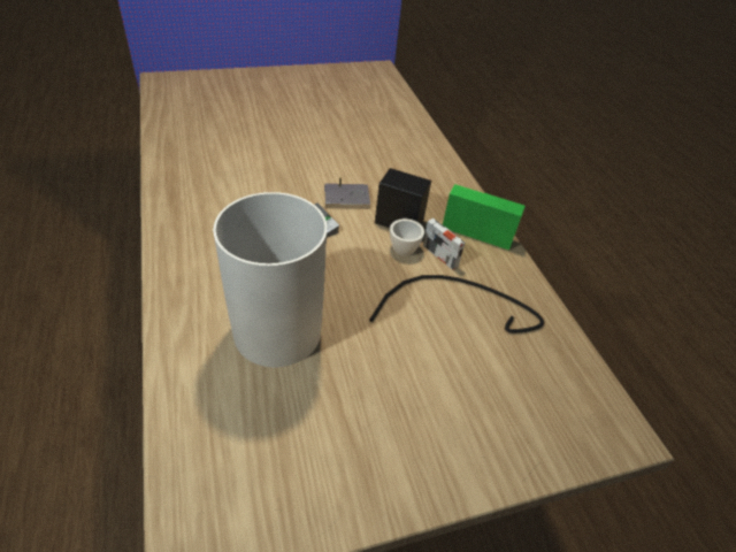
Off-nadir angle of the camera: 45 degrees
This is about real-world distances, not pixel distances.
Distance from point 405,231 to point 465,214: 11 centimetres
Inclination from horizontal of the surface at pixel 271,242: 89 degrees
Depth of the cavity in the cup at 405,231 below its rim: 3 centimetres
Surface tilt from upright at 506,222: 0 degrees
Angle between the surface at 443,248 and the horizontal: 90 degrees
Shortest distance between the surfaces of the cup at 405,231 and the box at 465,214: 7 centimetres
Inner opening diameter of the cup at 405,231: 5 centimetres
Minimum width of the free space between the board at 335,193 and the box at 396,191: 2 centimetres
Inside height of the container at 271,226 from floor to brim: 19 centimetres
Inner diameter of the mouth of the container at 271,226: 13 centimetres
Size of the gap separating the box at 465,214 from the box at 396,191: 4 centimetres
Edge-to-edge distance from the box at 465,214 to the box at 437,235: 5 centimetres
